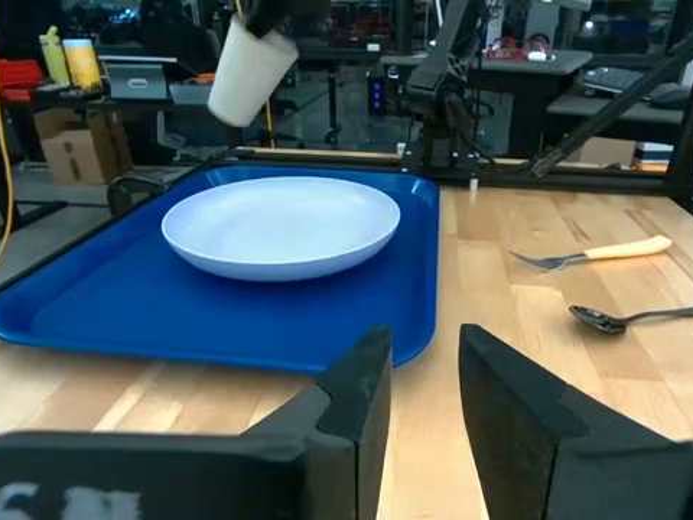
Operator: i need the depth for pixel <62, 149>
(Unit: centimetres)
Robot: 333.4 centimeters.
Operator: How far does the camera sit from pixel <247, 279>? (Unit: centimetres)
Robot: 42.6 centimeters.
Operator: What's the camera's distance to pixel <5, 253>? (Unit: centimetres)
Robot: 267.3 centimeters.
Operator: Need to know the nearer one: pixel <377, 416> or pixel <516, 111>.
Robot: Pixel <377, 416>.
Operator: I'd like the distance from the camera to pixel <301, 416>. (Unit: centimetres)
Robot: 6.4 centimeters.
